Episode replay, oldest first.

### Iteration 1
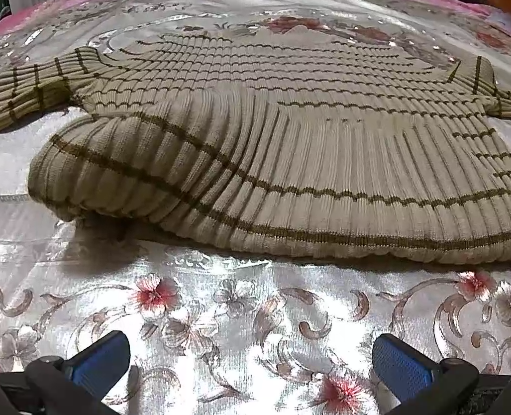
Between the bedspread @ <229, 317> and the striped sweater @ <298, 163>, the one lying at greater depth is the striped sweater.

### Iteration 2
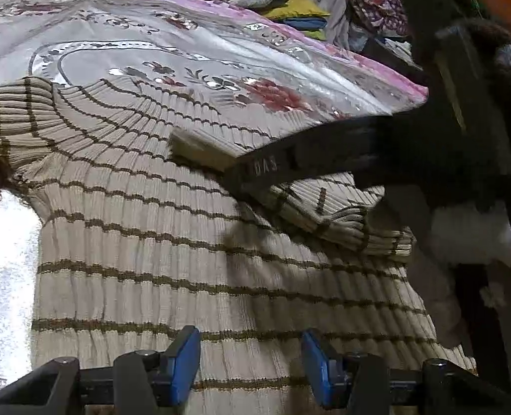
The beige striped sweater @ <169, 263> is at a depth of 7 inches.
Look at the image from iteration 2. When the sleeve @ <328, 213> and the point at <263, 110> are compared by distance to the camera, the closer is the sleeve @ <328, 213>.
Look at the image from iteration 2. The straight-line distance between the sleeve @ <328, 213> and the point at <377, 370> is 6 inches.
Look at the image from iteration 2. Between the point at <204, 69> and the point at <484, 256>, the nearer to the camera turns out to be the point at <484, 256>.
